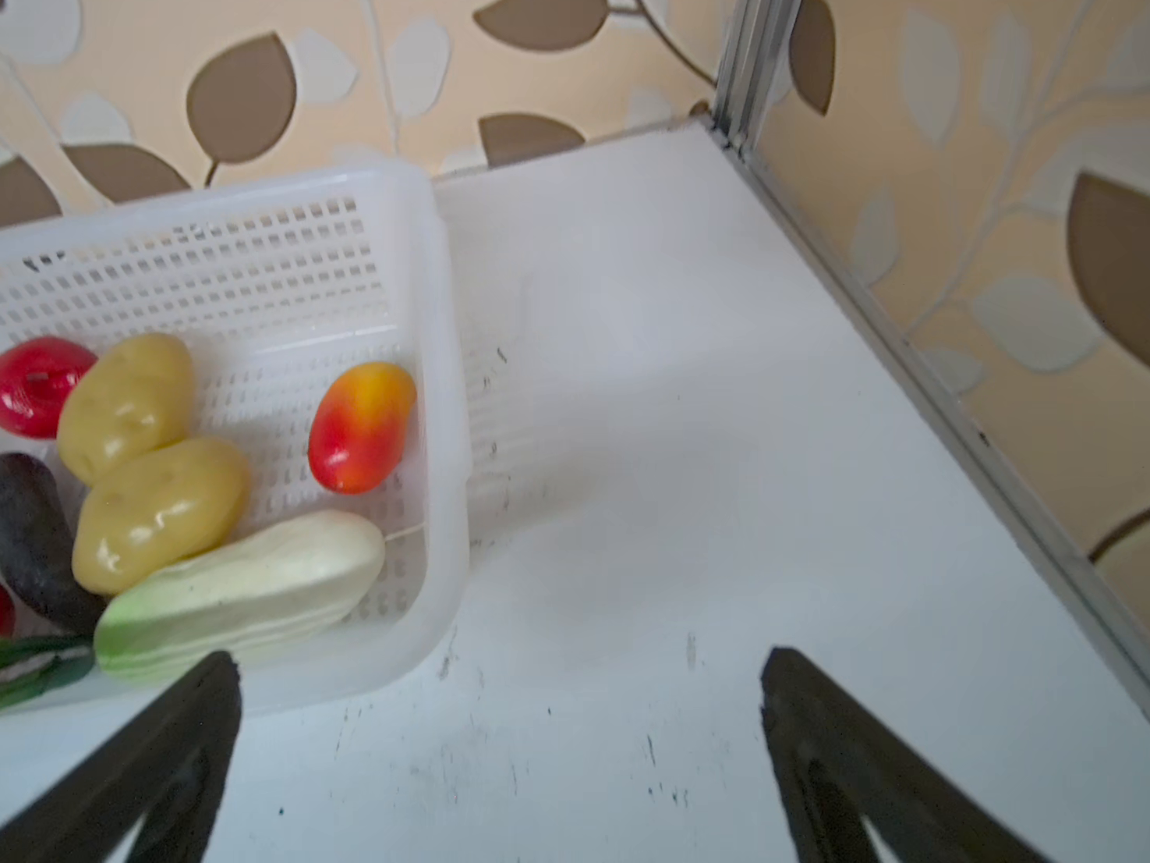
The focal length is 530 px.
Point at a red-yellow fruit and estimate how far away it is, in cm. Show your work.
Pixel: (361, 427)
Edge pixels: (344, 494), (377, 362)
Size in pixels = sqrt((377 - 344)^2 + (494 - 362)^2) = 136 px
Actual size ≈ 7.1 cm
Depth = focal length * actual size / size in pixels = 530 * 7.1 / 136 = 27.7 cm
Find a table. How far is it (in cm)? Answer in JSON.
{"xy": [706, 413], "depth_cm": 31.1}
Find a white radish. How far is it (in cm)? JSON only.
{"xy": [240, 596], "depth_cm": 23.6}
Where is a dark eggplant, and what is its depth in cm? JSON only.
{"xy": [22, 538], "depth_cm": 27.2}
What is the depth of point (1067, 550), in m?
0.29
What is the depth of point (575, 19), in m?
0.43
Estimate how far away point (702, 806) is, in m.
0.22
